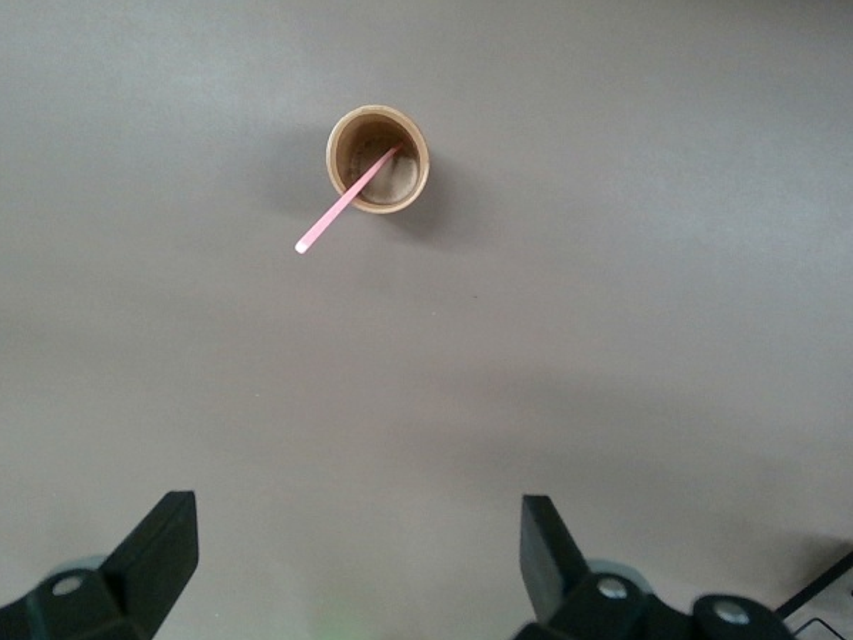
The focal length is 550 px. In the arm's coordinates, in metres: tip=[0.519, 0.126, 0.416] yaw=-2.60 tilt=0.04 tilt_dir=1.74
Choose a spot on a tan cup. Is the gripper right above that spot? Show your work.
Tan cup: pixel (360, 151)
Spot straight below the gripper: (393, 301)
Offset right in the image ~ -0.028 m
Offset up in the image ~ 0.151 m
Image right, in the arm's axes = (cos(yaw), sin(yaw)) = (cos(-2.60), sin(-2.60)) = (-0.857, -0.516)
Image up, in the arm's axes = (-sin(yaw), cos(yaw)) = (0.516, -0.857)
Move = offset right * image right + offset up * image up = -0.028 * (-0.857, -0.516) + 0.151 * (0.516, -0.857) = (0.102, -0.115) m
Goal = tip + move = (0.519, 0.126) + (0.102, -0.115) = (0.621, 0.011) m
Distance to move = sqrt(0.102**2 + (-0.115)**2) = 0.154 m
Lined up (within 0.02 m)? 0.154 >= 0.02, so no
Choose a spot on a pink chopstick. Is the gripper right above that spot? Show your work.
Pink chopstick: pixel (363, 180)
Spot straight below the gripper: (393, 301)
Offset right in the image ~ -0.020 m
Offset up in the image ~ 0.117 m
Image right, in the arm's axes = (cos(yaw), sin(yaw)) = (cos(-2.60), sin(-2.60)) = (-0.857, -0.516)
Image up, in the arm's axes = (-sin(yaw), cos(yaw)) = (0.516, -0.857)
Move = offset right * image right + offset up * image up = -0.020 * (-0.857, -0.516) + 0.117 * (0.516, -0.857) = (0.078, -0.090) m
Goal = tip + move = (0.519, 0.126) + (0.078, -0.090) = (0.597, 0.036) m
Distance to move = sqrt(0.078**2 + (-0.090)**2) = 0.119 m
Lined up (within 0.02 m)? 0.119 >= 0.02, so no
